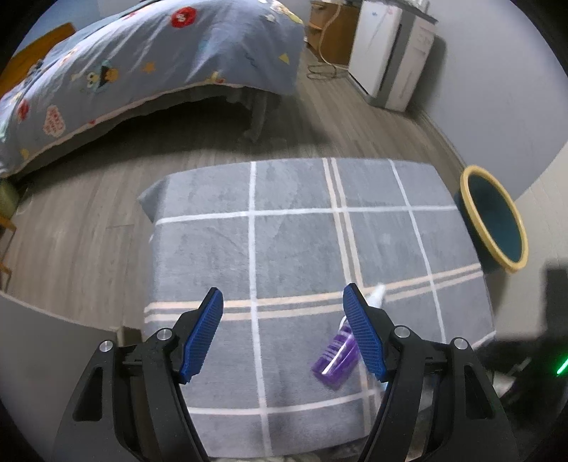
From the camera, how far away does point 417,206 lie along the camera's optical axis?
31.6 cm

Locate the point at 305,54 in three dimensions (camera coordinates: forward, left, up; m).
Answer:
(1.257, -0.160, 1.388)

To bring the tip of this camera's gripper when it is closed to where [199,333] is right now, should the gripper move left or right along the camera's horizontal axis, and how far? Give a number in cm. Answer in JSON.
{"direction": "left", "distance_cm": 3.5}

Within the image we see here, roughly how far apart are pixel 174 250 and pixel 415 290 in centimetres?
32.6

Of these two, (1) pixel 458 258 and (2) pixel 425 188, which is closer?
(1) pixel 458 258

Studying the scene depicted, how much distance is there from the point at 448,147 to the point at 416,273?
2.808 feet

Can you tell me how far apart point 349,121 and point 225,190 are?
739mm

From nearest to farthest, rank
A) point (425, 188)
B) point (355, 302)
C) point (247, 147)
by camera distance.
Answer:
1. point (355, 302)
2. point (425, 188)
3. point (247, 147)

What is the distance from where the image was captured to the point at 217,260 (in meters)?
0.257

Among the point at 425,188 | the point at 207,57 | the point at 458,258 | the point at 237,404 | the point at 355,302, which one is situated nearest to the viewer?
the point at 355,302

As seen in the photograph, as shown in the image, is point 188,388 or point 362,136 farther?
point 362,136

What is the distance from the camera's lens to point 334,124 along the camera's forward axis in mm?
777

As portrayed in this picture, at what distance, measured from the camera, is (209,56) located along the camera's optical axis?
0.416 meters

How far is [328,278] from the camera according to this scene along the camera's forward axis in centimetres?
25.7

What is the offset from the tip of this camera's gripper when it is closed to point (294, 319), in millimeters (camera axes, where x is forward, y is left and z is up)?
(102, -11, -60)

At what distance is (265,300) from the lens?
0.787 feet

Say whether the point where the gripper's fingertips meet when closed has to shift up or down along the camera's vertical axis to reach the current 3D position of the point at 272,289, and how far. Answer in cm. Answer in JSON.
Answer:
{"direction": "down", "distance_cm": 2.8}

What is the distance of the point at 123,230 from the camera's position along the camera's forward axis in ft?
1.667

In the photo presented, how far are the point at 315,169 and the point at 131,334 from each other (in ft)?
1.712

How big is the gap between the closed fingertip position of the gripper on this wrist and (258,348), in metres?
0.125

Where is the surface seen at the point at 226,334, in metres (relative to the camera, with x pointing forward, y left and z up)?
(0.217, 0.064, -0.110)

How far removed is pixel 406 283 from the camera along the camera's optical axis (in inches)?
10.11

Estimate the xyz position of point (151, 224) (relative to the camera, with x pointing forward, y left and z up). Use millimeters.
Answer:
(522, 367, 28)

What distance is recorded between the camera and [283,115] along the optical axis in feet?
2.556

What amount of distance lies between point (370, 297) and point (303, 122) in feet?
2.393

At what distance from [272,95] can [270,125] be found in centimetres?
12.1
